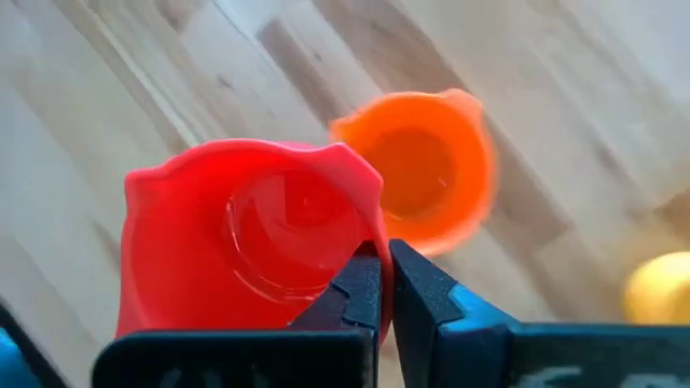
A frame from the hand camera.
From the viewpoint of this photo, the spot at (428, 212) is 22.9 cm away.
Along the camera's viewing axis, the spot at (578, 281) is 22.6 cm out.
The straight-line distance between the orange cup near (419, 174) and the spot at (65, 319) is 31.8 cm.
